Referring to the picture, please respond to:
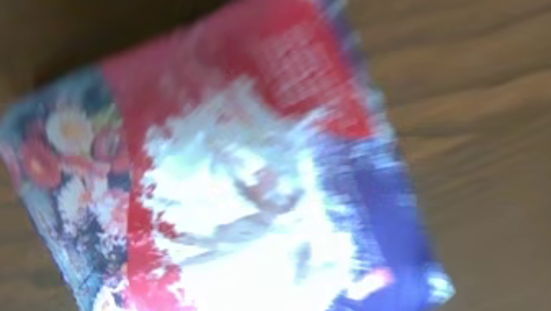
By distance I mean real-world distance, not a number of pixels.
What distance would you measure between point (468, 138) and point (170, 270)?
15.7cm

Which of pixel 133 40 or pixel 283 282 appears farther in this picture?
pixel 133 40

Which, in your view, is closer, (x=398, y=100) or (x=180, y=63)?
(x=180, y=63)

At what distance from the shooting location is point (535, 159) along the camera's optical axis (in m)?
0.257

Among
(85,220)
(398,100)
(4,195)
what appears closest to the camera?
(85,220)

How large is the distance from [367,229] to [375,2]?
11.8 cm

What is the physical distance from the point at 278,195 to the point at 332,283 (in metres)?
0.035

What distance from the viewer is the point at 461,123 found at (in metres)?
0.251

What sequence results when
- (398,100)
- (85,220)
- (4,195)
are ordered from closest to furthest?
(85,220) → (4,195) → (398,100)

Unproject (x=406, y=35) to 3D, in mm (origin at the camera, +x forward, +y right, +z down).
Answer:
(248, 61, -56)

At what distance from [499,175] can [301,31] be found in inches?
5.29

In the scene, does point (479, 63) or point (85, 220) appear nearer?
point (85, 220)

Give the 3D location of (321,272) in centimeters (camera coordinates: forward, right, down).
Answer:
(17.6, 1.6, 3.9)

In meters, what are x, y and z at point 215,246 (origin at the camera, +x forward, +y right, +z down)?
(0.173, -0.019, 0.030)

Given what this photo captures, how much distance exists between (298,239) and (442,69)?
0.124m

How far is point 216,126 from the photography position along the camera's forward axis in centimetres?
17.4

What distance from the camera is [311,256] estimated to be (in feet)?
0.577

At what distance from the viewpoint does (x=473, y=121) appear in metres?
0.252

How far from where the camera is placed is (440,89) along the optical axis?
0.819ft

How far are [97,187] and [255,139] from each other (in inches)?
2.04

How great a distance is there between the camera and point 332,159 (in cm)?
17.7

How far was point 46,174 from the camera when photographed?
6.75 inches

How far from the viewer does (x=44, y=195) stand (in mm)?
173
